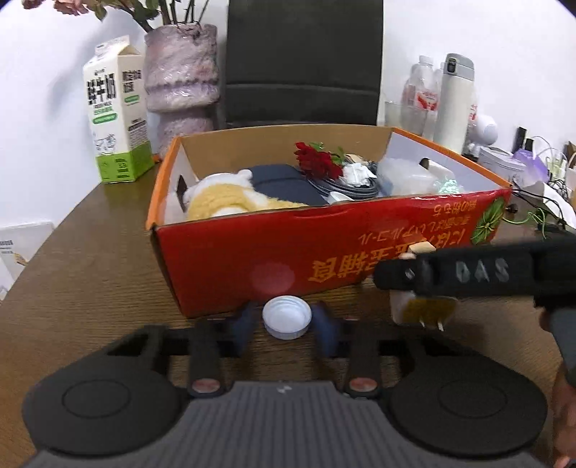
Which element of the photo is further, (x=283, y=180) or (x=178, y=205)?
(x=283, y=180)

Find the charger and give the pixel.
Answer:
(414, 310)

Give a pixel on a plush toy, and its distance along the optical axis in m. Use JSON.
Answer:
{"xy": [223, 198], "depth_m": 0.159}

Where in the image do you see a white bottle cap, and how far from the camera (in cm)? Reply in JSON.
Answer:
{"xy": [287, 317], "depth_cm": 15.0}

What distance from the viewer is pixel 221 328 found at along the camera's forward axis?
0.307 ft

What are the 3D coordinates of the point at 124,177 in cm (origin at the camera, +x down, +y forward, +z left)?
(-9.9, 35.3, 25.0)

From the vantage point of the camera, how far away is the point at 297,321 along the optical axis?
5.81 inches

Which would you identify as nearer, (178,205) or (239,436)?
(239,436)

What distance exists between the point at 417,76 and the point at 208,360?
24.02 inches

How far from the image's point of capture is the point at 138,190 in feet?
1.089

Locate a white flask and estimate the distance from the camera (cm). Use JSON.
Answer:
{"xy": [455, 101], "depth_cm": 36.4}

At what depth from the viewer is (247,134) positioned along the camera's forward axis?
1.066ft

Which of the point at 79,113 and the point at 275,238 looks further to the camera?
the point at 79,113

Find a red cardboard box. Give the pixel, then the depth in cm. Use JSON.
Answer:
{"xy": [252, 259], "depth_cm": 14.8}

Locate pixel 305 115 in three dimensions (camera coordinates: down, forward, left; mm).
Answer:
(-204, 403, -31)

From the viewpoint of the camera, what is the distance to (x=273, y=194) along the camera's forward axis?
0.250m

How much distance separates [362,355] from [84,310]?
199 millimetres

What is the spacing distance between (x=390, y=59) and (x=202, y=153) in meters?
0.440

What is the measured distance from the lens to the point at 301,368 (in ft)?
0.456

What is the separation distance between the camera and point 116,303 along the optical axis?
0.558 feet

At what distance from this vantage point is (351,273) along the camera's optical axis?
0.184 metres

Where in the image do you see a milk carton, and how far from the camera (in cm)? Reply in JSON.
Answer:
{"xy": [115, 112], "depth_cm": 29.3}

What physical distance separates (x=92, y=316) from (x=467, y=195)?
30.4 centimetres
